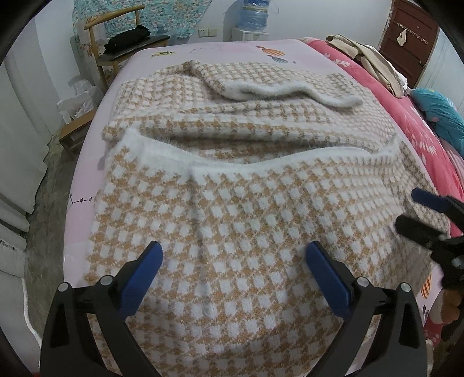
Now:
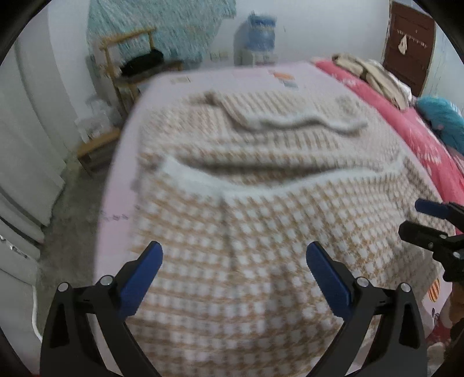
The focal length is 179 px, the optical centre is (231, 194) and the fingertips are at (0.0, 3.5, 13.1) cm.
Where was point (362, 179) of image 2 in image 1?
[356, 159]
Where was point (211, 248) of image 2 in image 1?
[176, 235]
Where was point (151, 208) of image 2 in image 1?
[108, 188]
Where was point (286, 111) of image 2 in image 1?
[271, 81]
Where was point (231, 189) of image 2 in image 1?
[202, 164]
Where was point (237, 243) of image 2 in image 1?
[206, 229]
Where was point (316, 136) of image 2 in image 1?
[304, 108]
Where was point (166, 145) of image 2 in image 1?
[132, 117]
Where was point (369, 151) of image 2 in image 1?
[363, 131]
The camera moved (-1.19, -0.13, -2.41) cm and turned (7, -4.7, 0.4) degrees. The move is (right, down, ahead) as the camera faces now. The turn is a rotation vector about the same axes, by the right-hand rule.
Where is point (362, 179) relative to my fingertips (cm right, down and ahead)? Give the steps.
In image 1: (356, 159)
Lens distortion: too large to triangulate
Depth by eye ≈ 15.7 cm
Right of the camera ≈ 14.4 cm
Down from the camera ≈ -1.7 cm
Offset = (right, down, depth) − fingertips = (14.4, -1.7, 15.7) − (0.0, 3.5, 13.1) = (14.4, -5.2, 2.6) cm
Would closing now pinch that exact spot? no
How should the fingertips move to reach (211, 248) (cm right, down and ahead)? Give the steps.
In image 1: (176, 235)
Lens distortion: small
Corrected for the turn = (176, 235) rotated by (-7, 4.7, -0.4) degrees = (190, 258)
Disparity in x = 190 − 211 = -21 px
Pixels from centre = 190 − 231 = -41 px
Depth = (focal length × move right − pixels from centre × move ahead) ÷ disparity = (179 × (-1.19) − (-41) × (-2.41)) ÷ (-21) = (-213.01 − 98.81) ÷ (-21) = -311.82 ÷ (-21) = 14.8 cm
Right of the camera = (x − centre x) × depth ÷ focal length = (211 − 231) × 14.8 ÷ 179 = -1.7 cm
Down from the camera = (y − centre y) × depth ÷ focal length = (248 − 194) × 14.8 ÷ 179 = 4.5 cm
Offset = (right, down, depth) − fingertips = (-1.7, 4.5, 14.8) − (0.0, 3.5, 13.1) = (-1.7, 1.0, 1.7) cm
Would closing now pinch that exact spot? maybe
